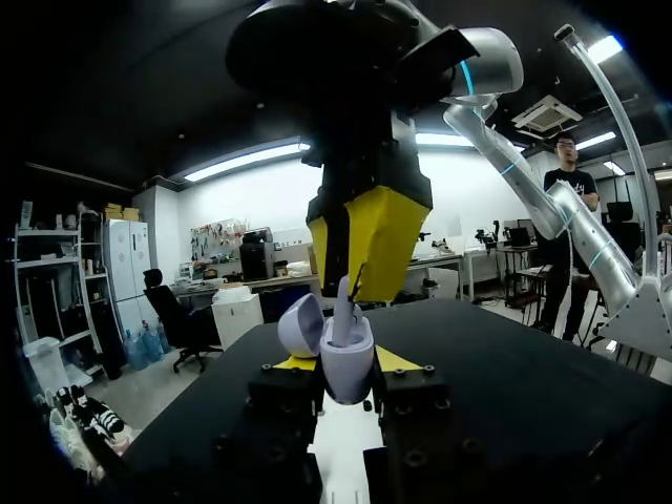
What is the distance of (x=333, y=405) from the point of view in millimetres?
249

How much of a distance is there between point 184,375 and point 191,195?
2981 millimetres

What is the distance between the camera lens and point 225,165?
2.59 meters

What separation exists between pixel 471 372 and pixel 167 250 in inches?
155.58

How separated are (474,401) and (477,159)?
410.5 cm

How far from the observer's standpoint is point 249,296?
2.10 meters

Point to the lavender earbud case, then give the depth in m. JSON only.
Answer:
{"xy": [347, 361], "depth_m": 0.079}

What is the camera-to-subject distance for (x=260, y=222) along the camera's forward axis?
304.6cm

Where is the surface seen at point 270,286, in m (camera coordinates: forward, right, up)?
(2.778, -1.068, -0.285)

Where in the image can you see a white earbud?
(342,315)

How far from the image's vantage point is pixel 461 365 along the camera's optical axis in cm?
30.2

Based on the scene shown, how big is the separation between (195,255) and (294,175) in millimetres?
2099

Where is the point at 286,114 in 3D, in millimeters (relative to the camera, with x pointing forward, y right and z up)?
(2491, -915, 2093)

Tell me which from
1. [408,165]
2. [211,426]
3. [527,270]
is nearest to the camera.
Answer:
[408,165]

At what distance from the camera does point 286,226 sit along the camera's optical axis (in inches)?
120.23

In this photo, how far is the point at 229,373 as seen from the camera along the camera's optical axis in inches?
14.15

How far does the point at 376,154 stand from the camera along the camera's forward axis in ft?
0.22

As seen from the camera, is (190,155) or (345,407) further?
(190,155)

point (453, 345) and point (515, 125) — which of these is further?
point (515, 125)
